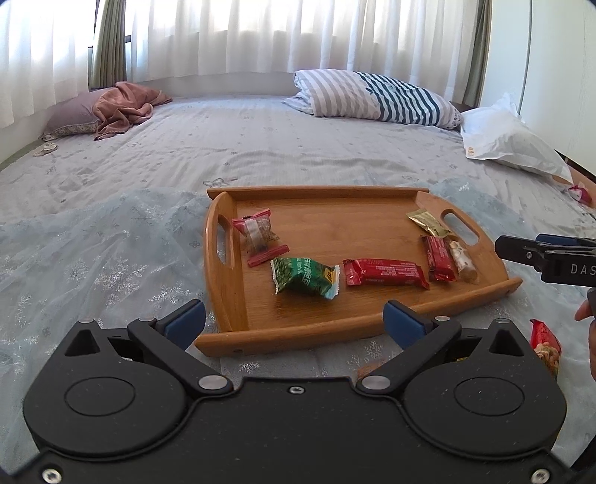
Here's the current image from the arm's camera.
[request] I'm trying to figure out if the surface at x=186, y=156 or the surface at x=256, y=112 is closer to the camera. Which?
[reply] The surface at x=186, y=156, it seems.
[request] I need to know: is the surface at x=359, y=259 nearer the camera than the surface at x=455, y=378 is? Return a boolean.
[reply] false
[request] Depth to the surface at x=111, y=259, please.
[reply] The depth is 0.265 metres.
